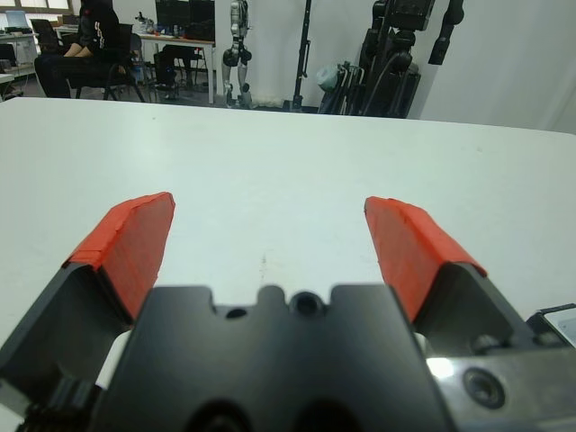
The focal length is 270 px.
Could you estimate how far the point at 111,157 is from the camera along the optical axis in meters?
0.34

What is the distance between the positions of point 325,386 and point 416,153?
511mm

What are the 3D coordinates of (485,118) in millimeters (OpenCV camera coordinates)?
(1911, -961, 2383)

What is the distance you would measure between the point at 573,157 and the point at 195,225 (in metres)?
0.81

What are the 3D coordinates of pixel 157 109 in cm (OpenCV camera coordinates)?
(-22.3, -23.1, 53.5)

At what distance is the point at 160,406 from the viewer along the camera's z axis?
0.04 m

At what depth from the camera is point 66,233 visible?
0.713 ft

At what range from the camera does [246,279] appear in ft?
0.64

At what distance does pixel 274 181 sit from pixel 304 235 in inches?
4.17

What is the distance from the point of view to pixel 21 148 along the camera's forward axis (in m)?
0.34

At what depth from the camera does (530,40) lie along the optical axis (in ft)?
6.54

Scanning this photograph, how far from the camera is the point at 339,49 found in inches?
120.76

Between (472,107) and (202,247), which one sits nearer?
(202,247)

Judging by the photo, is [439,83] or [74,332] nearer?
[74,332]

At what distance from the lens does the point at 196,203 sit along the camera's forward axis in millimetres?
270

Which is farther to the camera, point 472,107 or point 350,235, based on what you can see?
point 472,107

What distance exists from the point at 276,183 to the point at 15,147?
1.111 ft
